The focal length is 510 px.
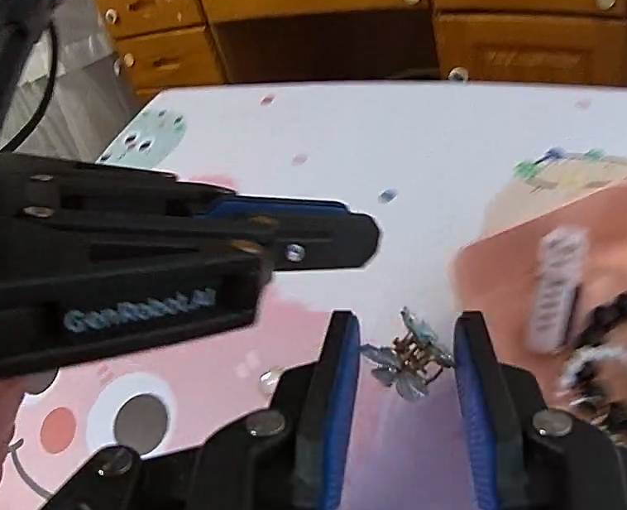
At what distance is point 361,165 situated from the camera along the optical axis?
37.7cm

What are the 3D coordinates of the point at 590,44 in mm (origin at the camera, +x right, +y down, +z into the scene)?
(447, -343, 687)

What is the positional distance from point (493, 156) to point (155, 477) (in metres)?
0.326

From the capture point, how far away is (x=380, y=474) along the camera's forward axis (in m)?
0.227

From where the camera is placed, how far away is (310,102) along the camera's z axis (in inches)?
17.98

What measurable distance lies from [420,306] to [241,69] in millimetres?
958

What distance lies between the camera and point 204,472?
75 mm

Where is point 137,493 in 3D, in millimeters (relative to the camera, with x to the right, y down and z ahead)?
(-30, 39, 74)

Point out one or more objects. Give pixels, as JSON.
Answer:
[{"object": "small butterfly brooch", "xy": [410, 356]}]

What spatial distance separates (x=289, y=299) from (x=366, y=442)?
0.106m

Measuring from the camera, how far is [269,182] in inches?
15.54

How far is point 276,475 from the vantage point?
0.079 metres

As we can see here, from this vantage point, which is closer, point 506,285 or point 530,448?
point 530,448

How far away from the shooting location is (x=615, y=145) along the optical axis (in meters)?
0.315

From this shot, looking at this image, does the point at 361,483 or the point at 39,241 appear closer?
the point at 39,241

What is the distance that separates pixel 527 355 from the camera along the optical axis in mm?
236

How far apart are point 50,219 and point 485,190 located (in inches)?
11.28

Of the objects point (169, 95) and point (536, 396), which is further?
point (169, 95)
